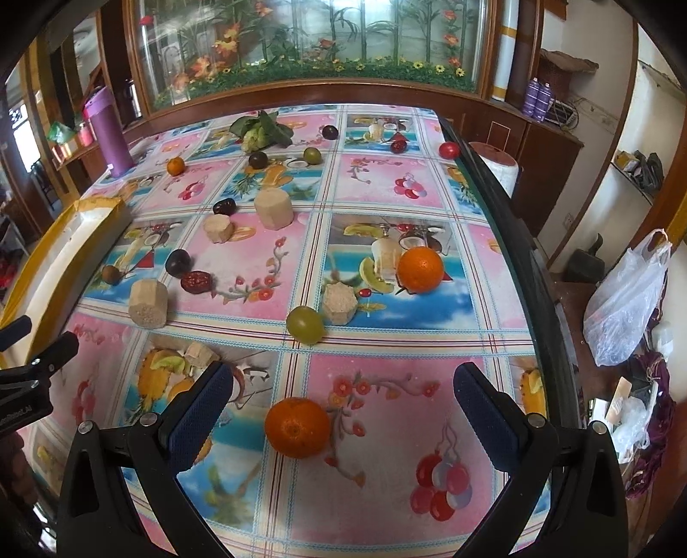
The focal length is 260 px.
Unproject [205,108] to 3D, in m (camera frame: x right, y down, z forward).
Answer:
(-0.686, -0.902, 0.979)

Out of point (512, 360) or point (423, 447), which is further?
point (512, 360)

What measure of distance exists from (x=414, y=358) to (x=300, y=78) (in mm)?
1309

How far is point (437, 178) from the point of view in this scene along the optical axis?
0.312m

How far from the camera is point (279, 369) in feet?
0.543

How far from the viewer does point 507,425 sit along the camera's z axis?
60 mm

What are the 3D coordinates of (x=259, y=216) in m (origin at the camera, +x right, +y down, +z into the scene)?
(-0.078, -0.067, 0.238)

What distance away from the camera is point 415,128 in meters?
0.398

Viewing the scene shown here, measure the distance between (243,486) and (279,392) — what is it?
68 millimetres

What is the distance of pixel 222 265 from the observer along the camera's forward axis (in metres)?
0.222

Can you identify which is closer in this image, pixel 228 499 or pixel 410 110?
pixel 228 499

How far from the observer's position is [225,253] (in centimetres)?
23.1

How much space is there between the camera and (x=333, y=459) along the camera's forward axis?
130 mm

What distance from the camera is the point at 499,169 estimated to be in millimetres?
857

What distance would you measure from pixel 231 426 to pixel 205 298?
10.9 centimetres

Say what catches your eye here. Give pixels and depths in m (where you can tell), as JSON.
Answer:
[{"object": "green grape", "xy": [305, 324], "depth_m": 0.166}, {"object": "plastic bag", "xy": [627, 300]}, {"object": "red date", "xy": [196, 281], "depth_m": 0.194}, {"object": "dark plum", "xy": [177, 262], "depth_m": 0.203}, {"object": "orange", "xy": [297, 427], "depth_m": 0.118}]

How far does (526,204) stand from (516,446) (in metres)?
1.528

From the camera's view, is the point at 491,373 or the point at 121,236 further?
the point at 121,236
